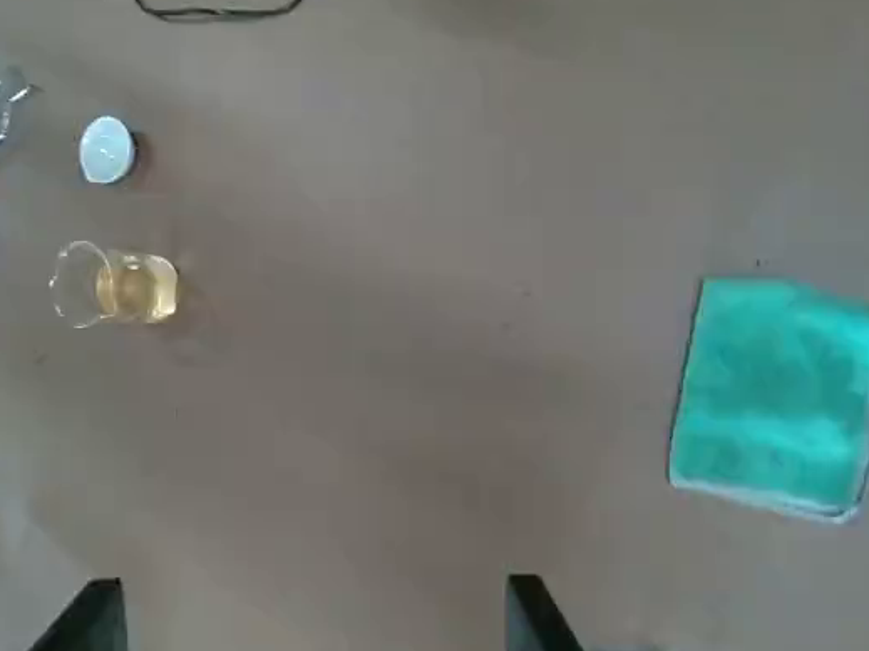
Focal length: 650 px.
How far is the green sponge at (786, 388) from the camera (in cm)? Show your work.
True size ~ 14.9 cm
Edge pixels: (763, 505), (806, 288)
Apparent size = sqrt((806 - 763)**2 + (505 - 288)**2) = 221 px
Distance = focal length * true size / apparent size = 650 * 14.9 / 221 = 43.8 cm
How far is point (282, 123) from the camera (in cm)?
59.4
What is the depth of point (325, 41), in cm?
57.1
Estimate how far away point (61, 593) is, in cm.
75.2
